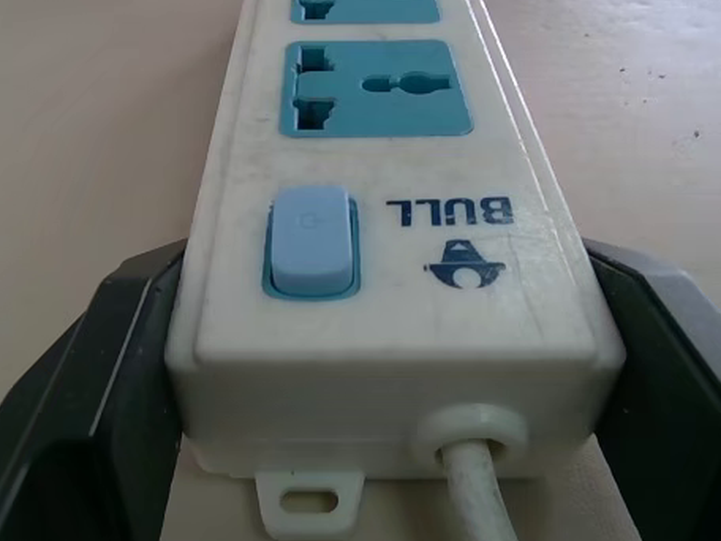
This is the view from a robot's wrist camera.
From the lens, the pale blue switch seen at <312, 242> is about 8 cm away.
